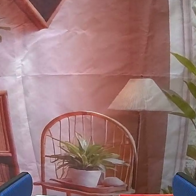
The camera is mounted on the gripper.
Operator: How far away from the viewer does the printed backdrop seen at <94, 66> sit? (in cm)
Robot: 84.9 cm
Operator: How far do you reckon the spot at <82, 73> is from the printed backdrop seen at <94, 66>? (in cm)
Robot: 5.7 cm
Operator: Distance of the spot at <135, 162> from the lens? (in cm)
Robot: 84.6 cm
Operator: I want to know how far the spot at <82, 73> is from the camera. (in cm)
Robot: 86.3 cm
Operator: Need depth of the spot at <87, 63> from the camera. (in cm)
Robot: 85.4 cm
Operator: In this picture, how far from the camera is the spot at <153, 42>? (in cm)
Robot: 78.6 cm
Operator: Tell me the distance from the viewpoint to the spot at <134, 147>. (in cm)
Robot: 84.0 cm
